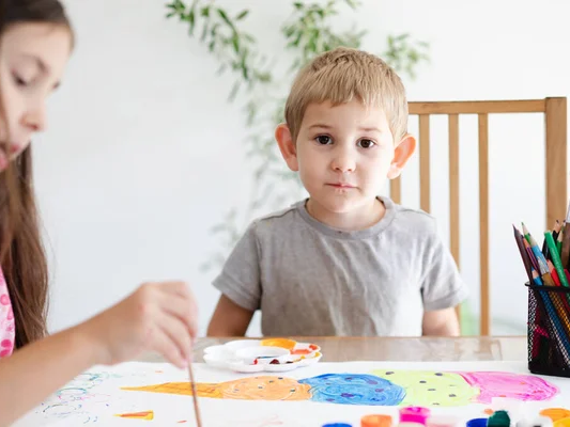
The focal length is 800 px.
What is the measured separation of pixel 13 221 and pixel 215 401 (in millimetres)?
285

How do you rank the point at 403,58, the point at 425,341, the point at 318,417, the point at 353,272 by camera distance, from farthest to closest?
1. the point at 403,58
2. the point at 353,272
3. the point at 425,341
4. the point at 318,417

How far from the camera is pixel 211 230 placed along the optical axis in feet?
9.01

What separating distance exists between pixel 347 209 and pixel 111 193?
168 centimetres

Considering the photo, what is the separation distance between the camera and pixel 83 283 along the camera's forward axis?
9.18ft

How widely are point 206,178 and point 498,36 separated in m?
1.06

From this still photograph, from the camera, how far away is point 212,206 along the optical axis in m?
2.73

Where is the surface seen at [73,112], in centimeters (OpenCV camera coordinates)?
(-72, -34, 273)

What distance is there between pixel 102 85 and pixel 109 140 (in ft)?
0.61

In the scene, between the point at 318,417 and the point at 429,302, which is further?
the point at 429,302

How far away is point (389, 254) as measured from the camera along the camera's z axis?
4.31 feet

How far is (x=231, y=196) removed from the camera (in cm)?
272

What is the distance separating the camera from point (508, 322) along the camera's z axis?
2.63 m

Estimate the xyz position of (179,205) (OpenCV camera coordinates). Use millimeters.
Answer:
(-362, -27, 2747)

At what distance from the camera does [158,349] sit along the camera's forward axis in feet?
2.24

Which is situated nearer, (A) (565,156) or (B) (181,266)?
(A) (565,156)

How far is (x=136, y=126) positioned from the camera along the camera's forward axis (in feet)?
8.92

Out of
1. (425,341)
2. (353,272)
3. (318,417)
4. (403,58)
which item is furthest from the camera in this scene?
(403,58)

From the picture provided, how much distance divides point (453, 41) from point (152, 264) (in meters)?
1.25

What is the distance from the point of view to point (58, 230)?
277 centimetres

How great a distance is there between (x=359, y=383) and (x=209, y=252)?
1.88m

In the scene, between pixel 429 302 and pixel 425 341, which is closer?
pixel 425 341

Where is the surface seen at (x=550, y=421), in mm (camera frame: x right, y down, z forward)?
(259, 203, 784)
